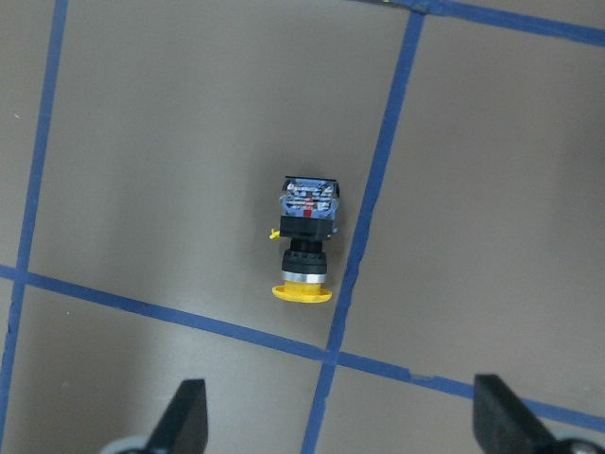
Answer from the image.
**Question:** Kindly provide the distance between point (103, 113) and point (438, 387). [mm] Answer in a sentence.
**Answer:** My estimate is 297 mm.

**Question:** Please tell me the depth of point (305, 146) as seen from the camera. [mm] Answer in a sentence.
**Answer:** It's 291 mm away.

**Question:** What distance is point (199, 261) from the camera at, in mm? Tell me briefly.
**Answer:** About 307 mm.

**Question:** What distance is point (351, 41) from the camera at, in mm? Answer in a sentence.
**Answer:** That's 281 mm.

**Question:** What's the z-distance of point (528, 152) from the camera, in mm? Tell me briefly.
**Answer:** 274 mm, roughly.

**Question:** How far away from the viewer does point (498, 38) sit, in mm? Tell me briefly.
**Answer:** Roughly 270 mm from the viewpoint.

